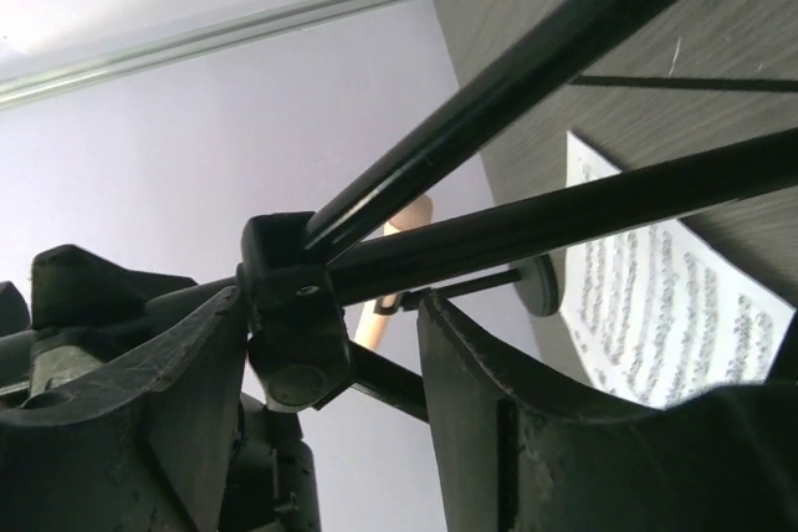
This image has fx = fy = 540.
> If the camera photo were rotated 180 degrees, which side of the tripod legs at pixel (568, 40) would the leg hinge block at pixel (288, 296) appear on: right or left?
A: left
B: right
B
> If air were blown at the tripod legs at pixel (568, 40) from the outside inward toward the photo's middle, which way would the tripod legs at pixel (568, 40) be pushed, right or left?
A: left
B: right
A
